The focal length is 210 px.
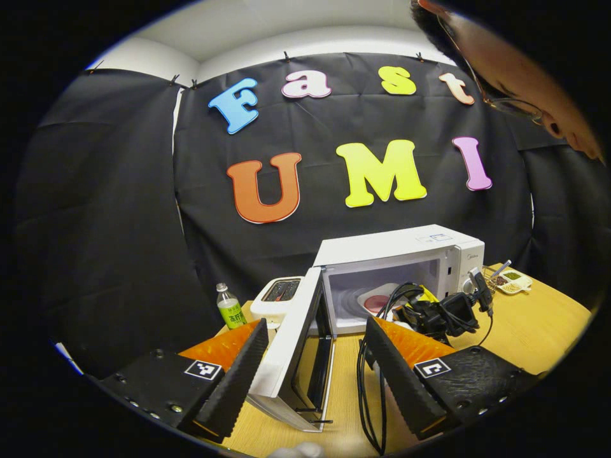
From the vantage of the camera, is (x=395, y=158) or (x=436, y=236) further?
(x=395, y=158)

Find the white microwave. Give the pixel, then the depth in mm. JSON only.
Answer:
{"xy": [398, 245], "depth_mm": 443}

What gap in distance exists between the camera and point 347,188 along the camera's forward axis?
2.458 ft

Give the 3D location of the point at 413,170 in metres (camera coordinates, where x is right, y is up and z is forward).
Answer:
(0.435, 0.273, 0.714)

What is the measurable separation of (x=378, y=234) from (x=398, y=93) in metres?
0.766

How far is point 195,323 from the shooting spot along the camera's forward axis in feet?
2.282

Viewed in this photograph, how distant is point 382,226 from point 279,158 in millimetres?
504

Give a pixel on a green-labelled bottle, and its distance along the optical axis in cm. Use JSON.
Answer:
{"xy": [228, 306], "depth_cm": 45.4}

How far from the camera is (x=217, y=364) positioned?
0.077 m

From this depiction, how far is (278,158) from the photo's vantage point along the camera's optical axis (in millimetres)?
749

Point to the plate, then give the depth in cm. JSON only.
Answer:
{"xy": [377, 298], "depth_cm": 52.6}

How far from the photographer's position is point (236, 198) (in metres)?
0.769

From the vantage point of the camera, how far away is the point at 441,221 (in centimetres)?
69.7

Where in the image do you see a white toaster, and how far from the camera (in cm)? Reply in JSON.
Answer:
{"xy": [279, 292], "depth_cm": 48.5}

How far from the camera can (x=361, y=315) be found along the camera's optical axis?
478 mm

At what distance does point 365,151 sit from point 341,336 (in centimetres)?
74.0

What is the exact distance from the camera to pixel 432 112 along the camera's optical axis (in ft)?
2.118

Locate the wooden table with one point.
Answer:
[526, 324]

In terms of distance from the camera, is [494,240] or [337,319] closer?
[337,319]

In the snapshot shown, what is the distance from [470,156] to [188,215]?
4.156ft

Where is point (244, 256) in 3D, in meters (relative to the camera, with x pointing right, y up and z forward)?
(-0.248, -0.122, 0.784)

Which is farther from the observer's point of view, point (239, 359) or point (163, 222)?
point (163, 222)
